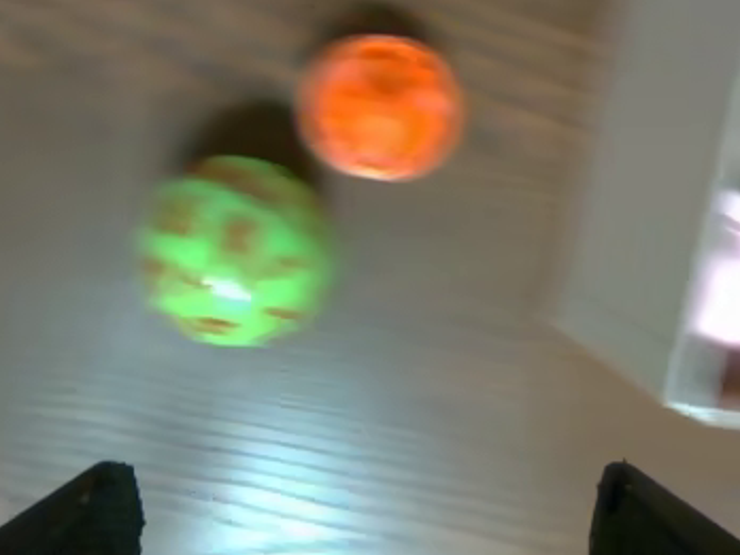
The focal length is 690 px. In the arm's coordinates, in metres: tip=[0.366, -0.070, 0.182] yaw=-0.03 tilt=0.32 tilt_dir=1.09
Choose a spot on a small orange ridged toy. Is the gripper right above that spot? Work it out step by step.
Small orange ridged toy: pixel (379, 118)
Going straight down, the gripper lands at: (291, 290)
Gap right in the picture ≈ 0.034 m
Gap up in the picture ≈ 0.056 m
Picture right, in the arm's axes = (cos(yaw), sin(yaw)) = (cos(-0.03), sin(-0.03)) = (1.000, -0.030)
Picture up, in the arm's axes = (-sin(yaw), cos(yaw)) = (0.030, 1.000)
Move = gap right × picture right + gap up × picture up = 0.034 × (1.000, -0.030) + 0.056 × (0.030, 1.000) = (0.036, 0.055) m
Goal = tip + move = (0.366, -0.070) + (0.036, 0.055) = (0.402, -0.015) m
Distance to move = √(0.036² + 0.055²) = 0.066 m
Lined up (within 0.02 m)? 0.066 ≥ 0.02, so no
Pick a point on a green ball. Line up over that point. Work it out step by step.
Green ball: pixel (237, 230)
Going straight down, the gripper lands at: (291, 290)
Gap right in the picture ≈ -0.017 m
Gap up in the picture ≈ 0.020 m
Picture right, in the arm's axes = (cos(yaw), sin(yaw)) = (cos(-0.03), sin(-0.03)) = (1.000, -0.030)
Picture up, in the arm's axes = (-sin(yaw), cos(yaw)) = (0.030, 1.000)
Move = gap right × picture right + gap up × picture up = -0.017 × (1.000, -0.030) + 0.020 × (0.030, 1.000) = (-0.016, 0.021) m
Goal = tip + move = (0.366, -0.070) + (-0.016, 0.021) = (0.350, -0.049) m
Distance to move = √((-0.016)² + 0.021²) = 0.026 m
Lined up already (within 0.02 m)? 0.026 ≥ 0.02, so no
